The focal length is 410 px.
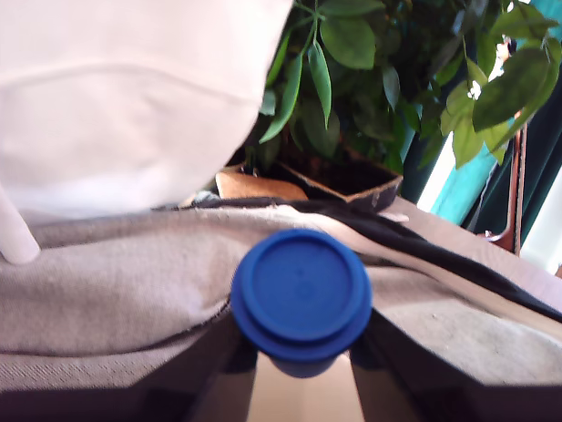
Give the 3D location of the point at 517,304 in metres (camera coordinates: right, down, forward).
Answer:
(0.201, 0.080, 0.350)

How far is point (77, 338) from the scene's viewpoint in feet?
0.748

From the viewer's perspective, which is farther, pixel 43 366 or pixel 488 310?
pixel 488 310

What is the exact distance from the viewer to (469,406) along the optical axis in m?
0.054

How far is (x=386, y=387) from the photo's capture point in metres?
0.088

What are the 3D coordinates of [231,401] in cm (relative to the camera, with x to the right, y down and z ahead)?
(-1.1, 4.4, 9.7)

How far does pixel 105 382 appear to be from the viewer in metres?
0.218

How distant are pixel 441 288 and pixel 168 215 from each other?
0.835 ft

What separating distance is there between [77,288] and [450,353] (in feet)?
0.838

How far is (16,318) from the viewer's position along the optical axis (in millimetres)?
225

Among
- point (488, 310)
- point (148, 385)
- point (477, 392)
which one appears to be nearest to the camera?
point (477, 392)

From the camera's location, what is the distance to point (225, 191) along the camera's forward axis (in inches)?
17.73

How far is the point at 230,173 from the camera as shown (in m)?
0.494

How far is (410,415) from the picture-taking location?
0.076 m

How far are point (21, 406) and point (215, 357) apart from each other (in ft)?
0.135

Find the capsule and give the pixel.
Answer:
[300,295]

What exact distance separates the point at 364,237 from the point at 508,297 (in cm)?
13.1

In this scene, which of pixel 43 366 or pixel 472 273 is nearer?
pixel 43 366
